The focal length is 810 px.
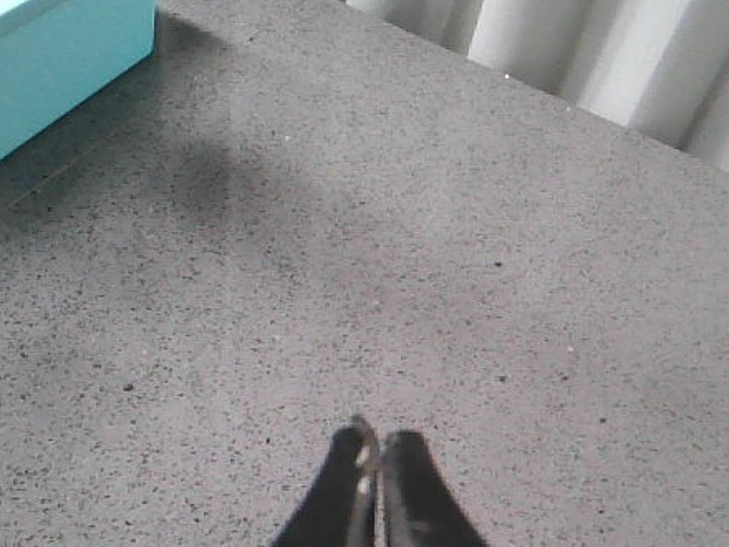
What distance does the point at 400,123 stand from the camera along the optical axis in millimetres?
606

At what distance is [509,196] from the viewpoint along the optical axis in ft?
1.860

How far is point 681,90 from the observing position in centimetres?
62.6

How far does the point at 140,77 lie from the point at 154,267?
7.34 inches

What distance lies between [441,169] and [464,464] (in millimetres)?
233

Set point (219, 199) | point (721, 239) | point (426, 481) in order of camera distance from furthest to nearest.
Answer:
point (721, 239) → point (219, 199) → point (426, 481)

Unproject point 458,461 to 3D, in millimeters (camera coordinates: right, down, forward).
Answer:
(48, 97, 420)

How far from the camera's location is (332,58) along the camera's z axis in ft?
2.125

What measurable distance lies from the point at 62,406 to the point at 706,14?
49.4 cm

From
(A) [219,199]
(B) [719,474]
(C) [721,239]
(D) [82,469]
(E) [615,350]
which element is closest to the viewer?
(D) [82,469]

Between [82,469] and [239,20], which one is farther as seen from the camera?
[239,20]

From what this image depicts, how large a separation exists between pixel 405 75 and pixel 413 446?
0.572 m

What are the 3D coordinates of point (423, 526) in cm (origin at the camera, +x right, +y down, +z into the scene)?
(0.6, 2.6, 8.5)

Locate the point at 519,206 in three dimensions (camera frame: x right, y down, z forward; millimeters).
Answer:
(108, -47, 562)

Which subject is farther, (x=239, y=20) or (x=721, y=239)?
(x=239, y=20)

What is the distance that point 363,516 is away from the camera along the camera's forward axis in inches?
3.44

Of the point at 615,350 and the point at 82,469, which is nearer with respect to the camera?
the point at 82,469

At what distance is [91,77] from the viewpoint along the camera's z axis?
0.553 m

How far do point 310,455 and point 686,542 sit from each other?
0.636 feet

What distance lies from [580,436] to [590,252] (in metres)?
0.146

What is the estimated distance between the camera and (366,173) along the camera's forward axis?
1.841ft

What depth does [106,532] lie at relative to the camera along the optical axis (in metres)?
0.369

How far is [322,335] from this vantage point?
1.514ft
